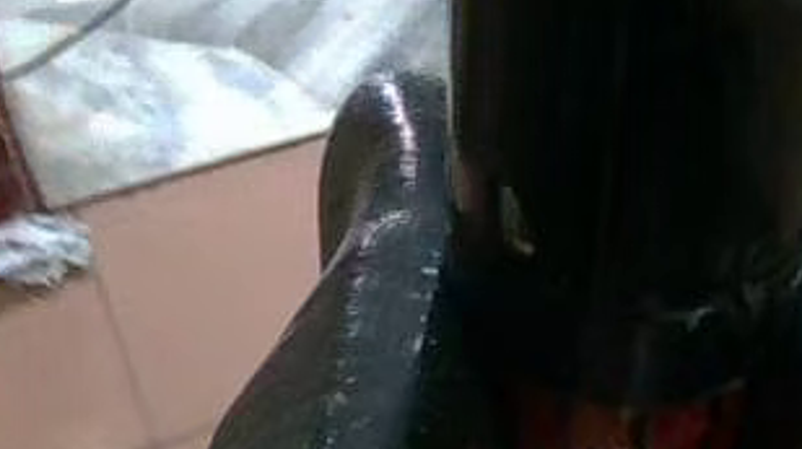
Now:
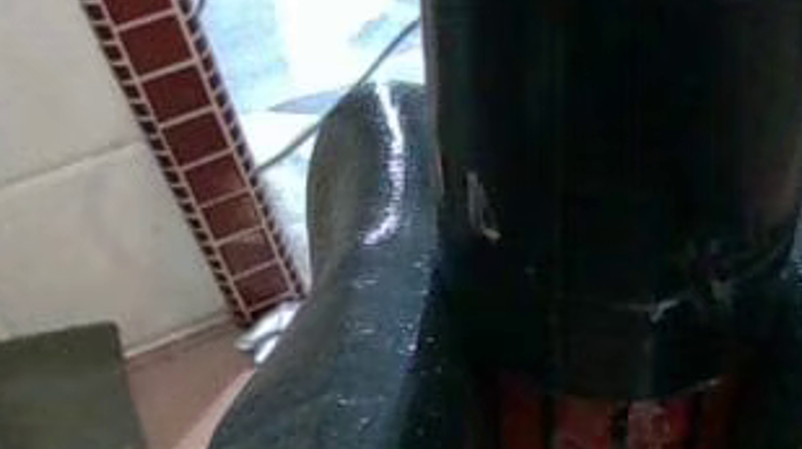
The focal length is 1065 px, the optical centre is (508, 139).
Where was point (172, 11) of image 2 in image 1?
out of view
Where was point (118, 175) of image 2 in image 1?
out of view
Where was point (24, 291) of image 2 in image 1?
out of view
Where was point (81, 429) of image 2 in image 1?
out of view
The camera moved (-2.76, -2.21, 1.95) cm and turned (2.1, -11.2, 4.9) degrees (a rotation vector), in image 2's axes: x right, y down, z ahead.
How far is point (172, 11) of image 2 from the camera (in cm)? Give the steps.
Same point in image 1: out of view, so can't triangulate
Depth by eye ≈ 81.0 cm
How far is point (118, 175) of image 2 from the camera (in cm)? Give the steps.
Same point in image 1: out of view, so can't triangulate
Depth by eye ≈ 89.8 cm
